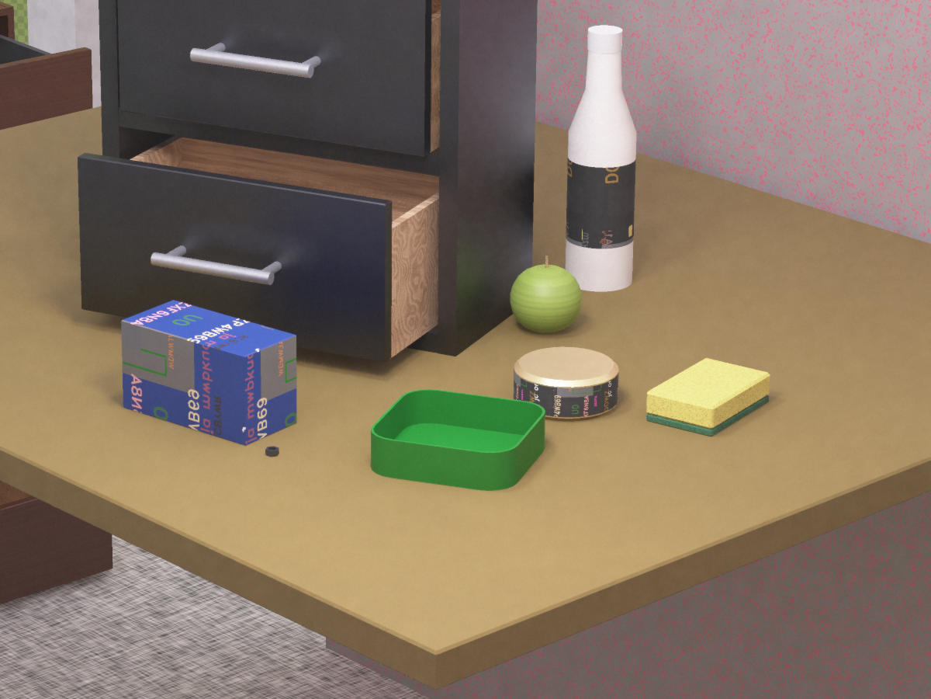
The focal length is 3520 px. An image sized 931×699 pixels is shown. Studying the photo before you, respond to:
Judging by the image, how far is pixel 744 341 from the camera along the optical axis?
9.864 feet

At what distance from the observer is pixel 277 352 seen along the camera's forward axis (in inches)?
109.29

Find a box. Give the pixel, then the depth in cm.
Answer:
[209,372], 277.2 cm

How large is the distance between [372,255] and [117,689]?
1259mm

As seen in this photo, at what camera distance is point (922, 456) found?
2767 mm

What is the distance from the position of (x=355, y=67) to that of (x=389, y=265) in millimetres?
169

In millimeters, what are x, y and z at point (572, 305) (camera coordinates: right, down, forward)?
(91, -37, 2997)

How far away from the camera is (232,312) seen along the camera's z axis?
9.658ft

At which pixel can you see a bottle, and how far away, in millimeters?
(601, 172), 3082 millimeters

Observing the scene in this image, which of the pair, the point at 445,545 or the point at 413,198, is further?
the point at 413,198

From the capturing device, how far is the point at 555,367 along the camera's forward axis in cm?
284.3

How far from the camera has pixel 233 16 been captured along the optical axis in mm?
2937

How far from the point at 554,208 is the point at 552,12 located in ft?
1.032

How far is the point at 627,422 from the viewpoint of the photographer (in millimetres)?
2828

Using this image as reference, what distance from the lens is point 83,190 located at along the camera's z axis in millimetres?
2969

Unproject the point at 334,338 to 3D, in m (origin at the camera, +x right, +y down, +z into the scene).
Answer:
(-0.108, -0.009, 2.909)

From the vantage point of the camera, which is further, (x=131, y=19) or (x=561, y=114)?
(x=561, y=114)

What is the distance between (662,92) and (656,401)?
732mm
